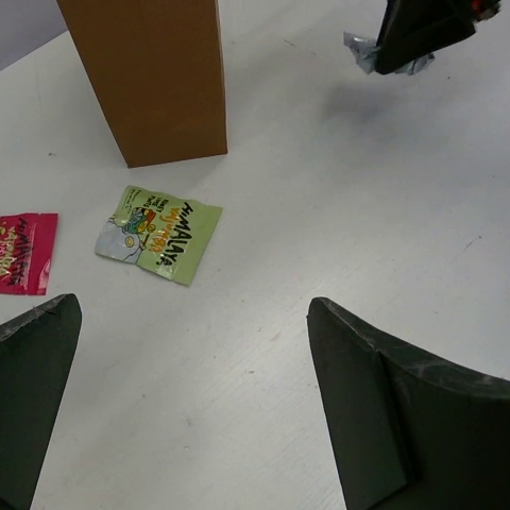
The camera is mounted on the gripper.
1. Would you mind estimating how wide the green packet @ (159,234) is, in cm?
Around 10.3 centimetres across.
2. Can you tell how far the green packet @ (159,234) is from the camera, in cm?
41.0 centimetres.
3. distance from the green packet @ (159,234) to the red packet @ (2,253), in cm?
That's roughly 16.1 centimetres.
